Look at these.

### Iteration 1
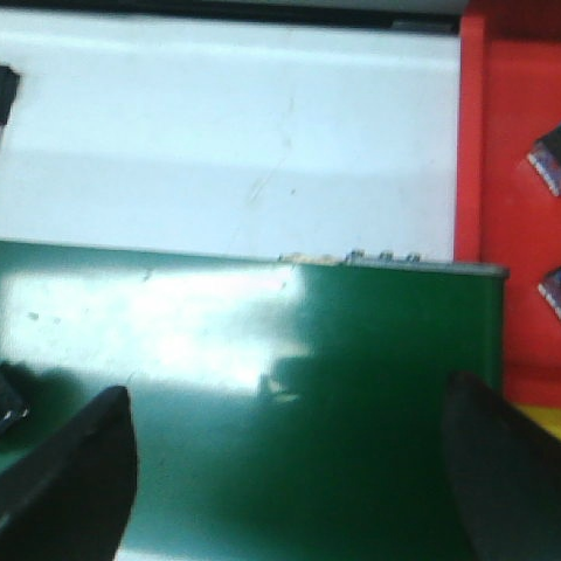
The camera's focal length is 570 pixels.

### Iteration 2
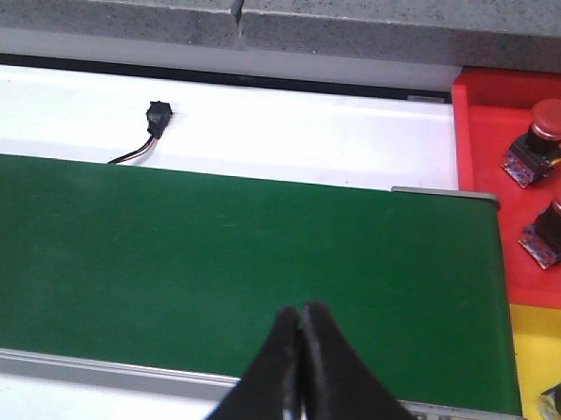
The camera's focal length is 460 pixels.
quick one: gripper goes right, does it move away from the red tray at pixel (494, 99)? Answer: no
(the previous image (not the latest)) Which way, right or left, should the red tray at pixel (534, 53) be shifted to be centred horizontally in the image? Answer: left
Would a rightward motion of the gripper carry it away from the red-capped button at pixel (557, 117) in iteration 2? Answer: no
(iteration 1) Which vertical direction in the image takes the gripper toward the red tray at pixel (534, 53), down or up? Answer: up
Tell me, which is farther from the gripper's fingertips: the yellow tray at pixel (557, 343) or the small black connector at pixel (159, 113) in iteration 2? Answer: the small black connector
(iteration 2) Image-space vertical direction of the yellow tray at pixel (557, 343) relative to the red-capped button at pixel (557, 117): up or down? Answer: down
